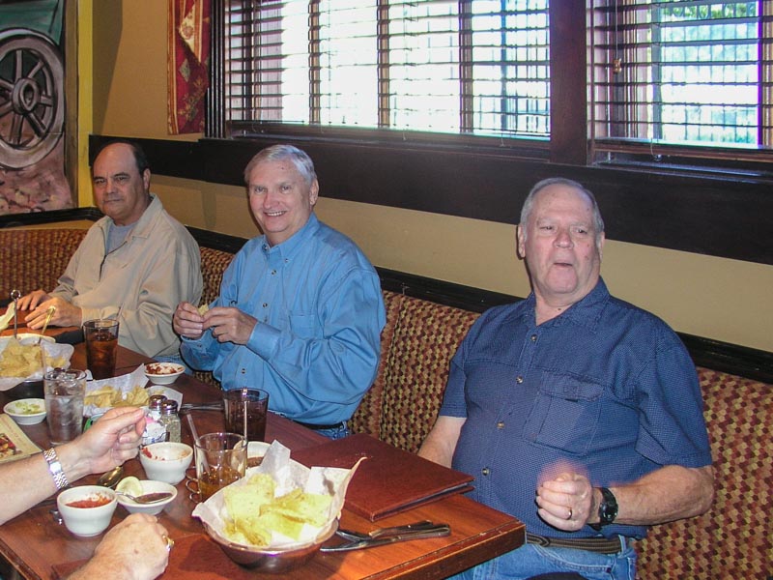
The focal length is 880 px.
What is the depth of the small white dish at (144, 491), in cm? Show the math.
Edges: (114, 490), (173, 500)
True size ≈ 11.2 cm
Size in pixels = √((173 − 114)² + (500 − 490)²) = 60 px
Distance = focal length × true size ÷ size in pixels = 880 × 11.2 ÷ 60 = 164.3 cm
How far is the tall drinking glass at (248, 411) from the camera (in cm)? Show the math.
Edges: (248, 387), (248, 441)
True size ≈ 12.1 cm
Size in pixels = 441 − 387 = 54 px
Distance = focal length × true size ÷ size in pixels = 880 × 12.1 ÷ 54 = 197.2 cm
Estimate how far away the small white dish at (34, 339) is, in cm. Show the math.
Edges: (16, 338), (53, 337)
True size ≈ 12.0 cm
Size in pixels = √((53 − 16)² + (338 − 337)²) = 37 px
Distance = focal length × true size ÷ size in pixels = 880 × 12.0 ÷ 37 = 285.4 cm
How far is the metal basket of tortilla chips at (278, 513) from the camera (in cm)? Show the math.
Edges: (236, 563), (364, 457)
True size ≈ 27.3 cm
Size in pixels = √((364 − 236)² + (563 − 457)²) = 166 px
Distance = focal length × true size ÷ size in pixels = 880 × 27.3 ÷ 166 = 144.7 cm
